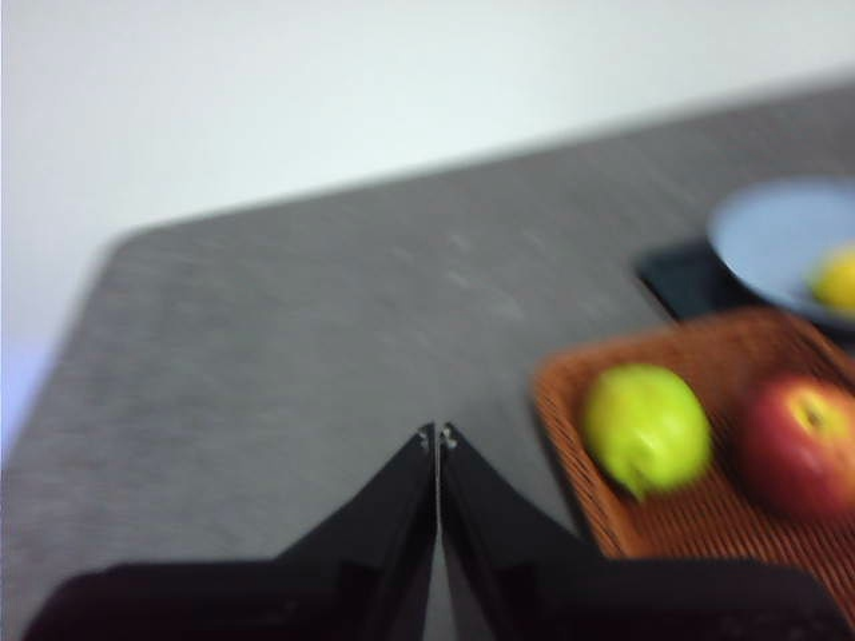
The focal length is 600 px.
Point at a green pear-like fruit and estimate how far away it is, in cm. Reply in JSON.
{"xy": [645, 426], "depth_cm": 34.4}
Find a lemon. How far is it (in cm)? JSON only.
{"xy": [832, 286], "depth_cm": 47.0}
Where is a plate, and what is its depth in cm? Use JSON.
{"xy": [772, 230], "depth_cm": 60.0}
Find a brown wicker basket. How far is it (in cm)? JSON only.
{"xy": [726, 353], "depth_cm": 42.8}
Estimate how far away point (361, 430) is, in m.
0.479
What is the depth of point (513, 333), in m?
0.547
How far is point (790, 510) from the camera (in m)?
0.335
